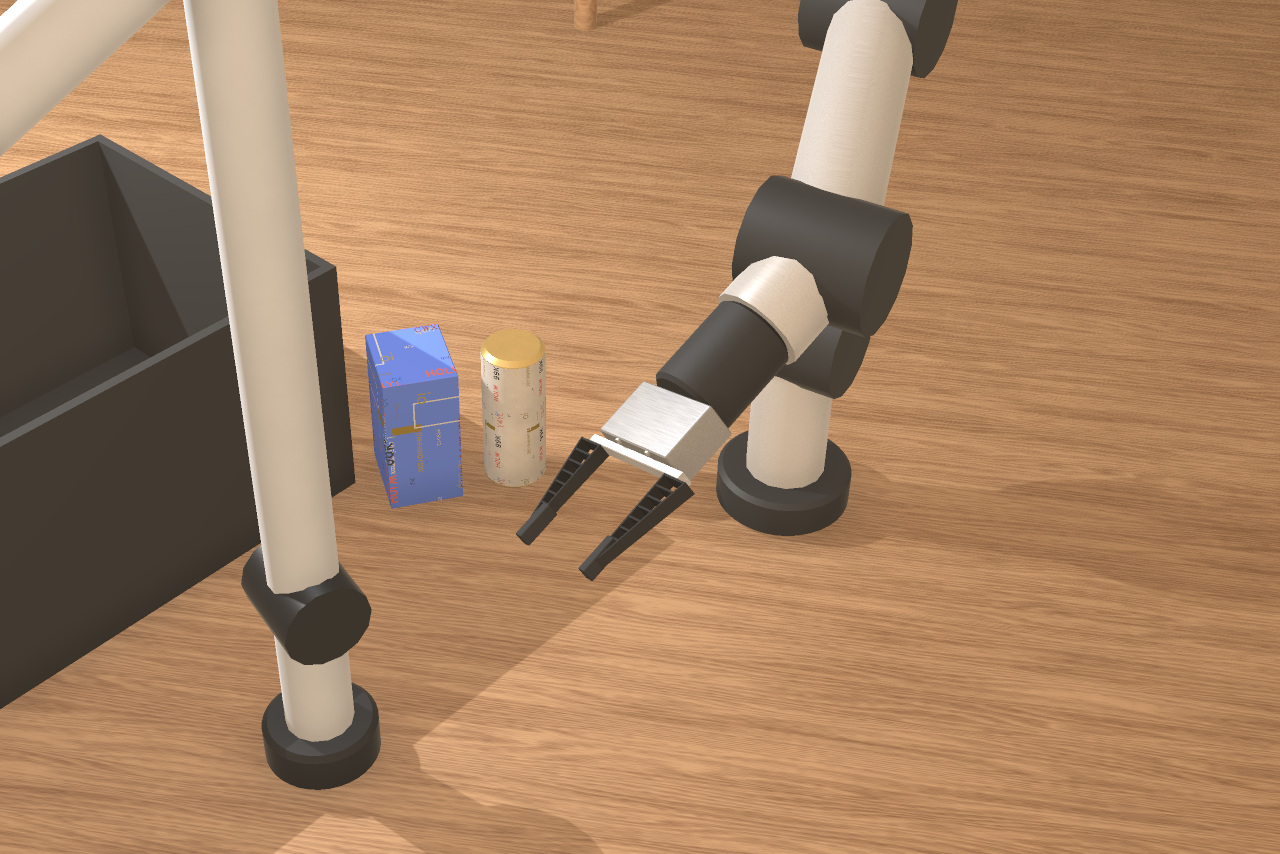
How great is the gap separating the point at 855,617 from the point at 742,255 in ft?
1.22

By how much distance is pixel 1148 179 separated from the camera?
6.511ft

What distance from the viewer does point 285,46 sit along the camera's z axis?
7.118ft

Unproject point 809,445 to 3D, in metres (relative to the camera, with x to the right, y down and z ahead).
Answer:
(0.138, 0.015, 1.478)

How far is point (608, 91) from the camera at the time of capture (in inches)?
82.89

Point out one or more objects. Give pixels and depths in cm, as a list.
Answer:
- can (514,407): 148.8 cm

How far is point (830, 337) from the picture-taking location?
1388 millimetres

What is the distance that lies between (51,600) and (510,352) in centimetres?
40.3

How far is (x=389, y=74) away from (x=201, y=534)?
0.86 meters

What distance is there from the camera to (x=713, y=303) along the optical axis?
1773 mm

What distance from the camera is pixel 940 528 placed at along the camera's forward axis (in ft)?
4.99

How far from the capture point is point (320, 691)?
1.24 m

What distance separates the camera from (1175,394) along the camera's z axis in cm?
167.9

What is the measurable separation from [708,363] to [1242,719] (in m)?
0.53

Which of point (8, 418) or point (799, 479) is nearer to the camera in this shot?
point (799, 479)

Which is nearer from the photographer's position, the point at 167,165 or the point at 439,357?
the point at 439,357

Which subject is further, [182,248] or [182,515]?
[182,248]

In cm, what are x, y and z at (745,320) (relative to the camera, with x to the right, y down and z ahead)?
(6.8, -6.9, 116.8)
